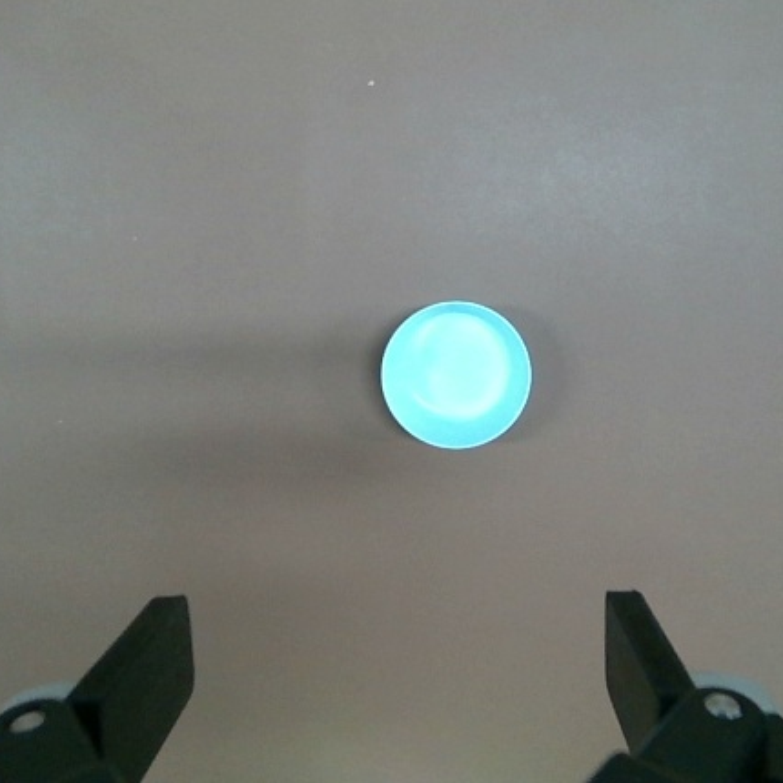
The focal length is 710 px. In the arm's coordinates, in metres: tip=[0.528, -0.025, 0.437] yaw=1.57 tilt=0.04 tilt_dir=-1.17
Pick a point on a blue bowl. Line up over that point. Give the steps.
Blue bowl: pixel (456, 377)
Where the gripper would land: (444, 352)
Error right in the picture ≈ 0.010 m
Error up in the picture ≈ -0.023 m
Picture right, in the arm's axes = (cos(yaw), sin(yaw)) = (cos(1.57), sin(1.57)) = (0.001, 1.000)
Picture up, in the arm's axes = (-sin(yaw), cos(yaw)) = (-1.000, 0.001)
Move = error right * picture right + error up * picture up = 0.010 * (0.001, 1.000) + (-0.023) * (-1.000, 0.001) = (0.023, 0.010) m
New position = tip + move = (0.528, -0.025) + (0.023, 0.010) = (0.551, -0.015) m
Length of the move = sqrt(0.023^2 + 0.010^2) = 0.025 m
Lined up already (within 0.02 m)? 0.025 >= 0.02, so no
